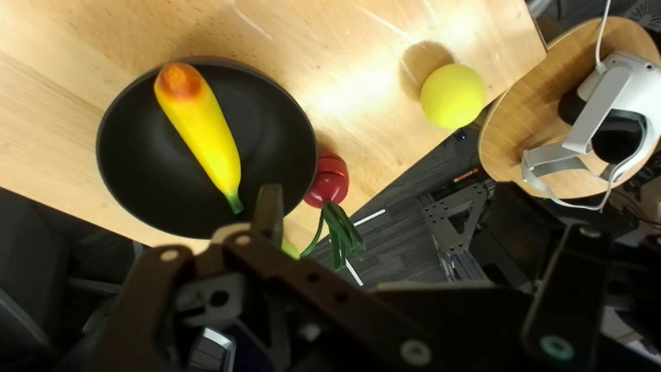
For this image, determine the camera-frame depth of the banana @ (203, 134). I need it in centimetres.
27.3 cm

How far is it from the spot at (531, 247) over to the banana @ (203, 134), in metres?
0.223 m

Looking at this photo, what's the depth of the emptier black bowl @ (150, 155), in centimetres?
32.8 cm

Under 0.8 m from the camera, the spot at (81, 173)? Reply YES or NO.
YES

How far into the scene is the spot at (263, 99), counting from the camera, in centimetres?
33.5 cm

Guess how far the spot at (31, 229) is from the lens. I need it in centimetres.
121.2 cm

